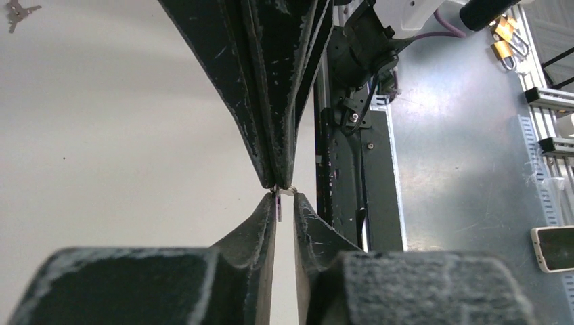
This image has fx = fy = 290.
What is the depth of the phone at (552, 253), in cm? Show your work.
Real size ≈ 8.4 cm
Edges: (552, 226), (553, 272)
Size in the image = sqrt((553 - 552)^2 + (272 - 226)^2) = 46 px
Distance = focal length * real size / size in the image = 290 * 8.4 / 46 = 53.0 cm
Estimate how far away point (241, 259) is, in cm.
6.9
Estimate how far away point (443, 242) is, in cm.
48.3
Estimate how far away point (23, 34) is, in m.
0.380
